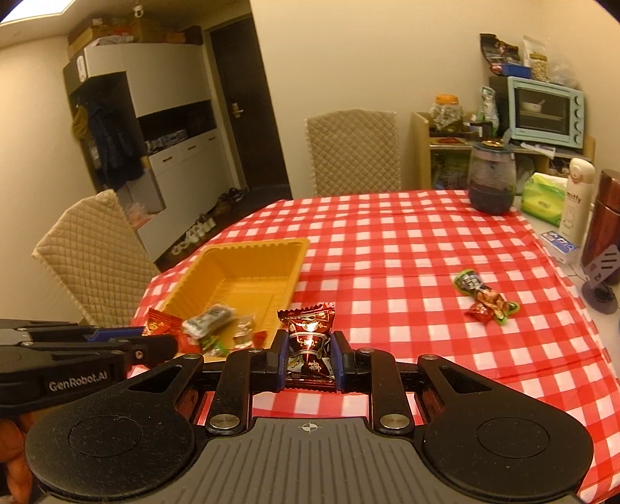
measured depth of the point at column 232, row 132 (mm) = 3120
distance camera to the point at column 288, row 112 (mm) = 1434
lens-to-point at column 500, row 82 distance (mm) = 903
measured depth of the point at column 543, row 316 (mm) = 329
